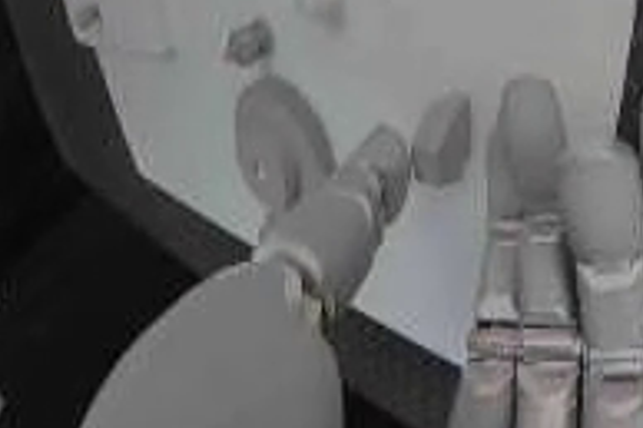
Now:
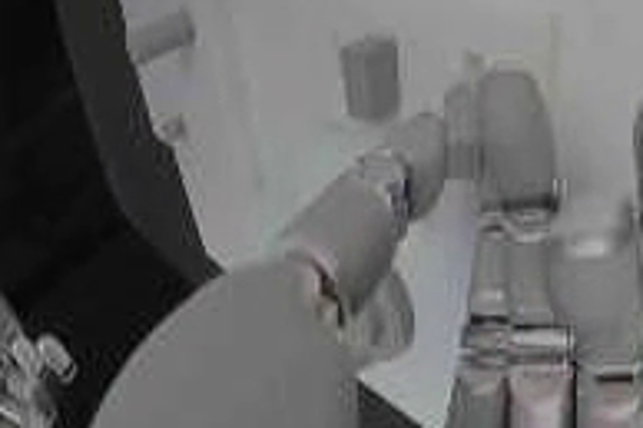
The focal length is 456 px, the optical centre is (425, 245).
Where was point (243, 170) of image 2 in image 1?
[151, 35]
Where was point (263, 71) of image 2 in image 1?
out of view
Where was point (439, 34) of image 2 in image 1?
out of view
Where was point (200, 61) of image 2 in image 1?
out of view
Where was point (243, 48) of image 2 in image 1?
out of view
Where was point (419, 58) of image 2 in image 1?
out of view
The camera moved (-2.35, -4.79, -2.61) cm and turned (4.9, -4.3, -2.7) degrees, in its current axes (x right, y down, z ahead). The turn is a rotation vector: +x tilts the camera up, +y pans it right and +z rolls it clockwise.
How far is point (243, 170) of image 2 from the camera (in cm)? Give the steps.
In image 1: (151, 35)
Lens distortion: too large to triangulate
Depth by eye: about 27.5 cm
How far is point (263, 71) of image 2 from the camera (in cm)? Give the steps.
In image 1: out of view, so can't triangulate
Depth by eye: about 22.9 cm
